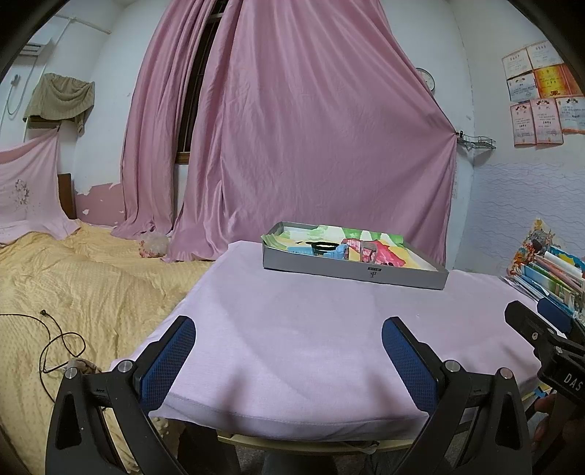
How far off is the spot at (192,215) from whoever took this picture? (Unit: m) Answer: 1.119 metres
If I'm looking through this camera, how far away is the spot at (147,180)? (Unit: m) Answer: 1.318 metres
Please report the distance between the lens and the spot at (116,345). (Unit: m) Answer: 0.411 metres
